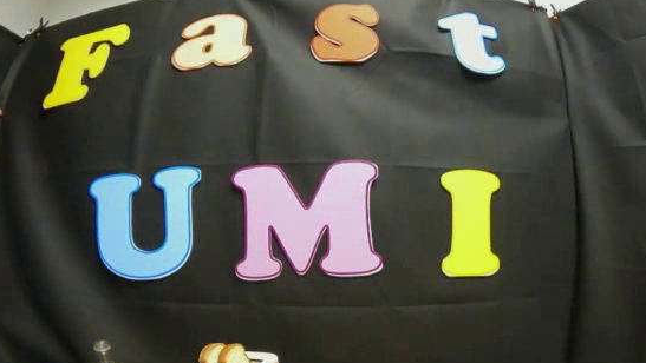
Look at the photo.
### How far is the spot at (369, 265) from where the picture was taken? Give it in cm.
About 92.2 centimeters from the camera.

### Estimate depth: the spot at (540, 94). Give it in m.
Roughly 1.130 meters from the viewpoint.

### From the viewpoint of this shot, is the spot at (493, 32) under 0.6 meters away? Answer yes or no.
No.

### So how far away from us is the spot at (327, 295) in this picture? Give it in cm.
Roughly 89.8 centimeters.

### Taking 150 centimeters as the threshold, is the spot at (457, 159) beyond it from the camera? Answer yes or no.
No.

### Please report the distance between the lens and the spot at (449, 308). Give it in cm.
Depth: 89.8 centimeters.

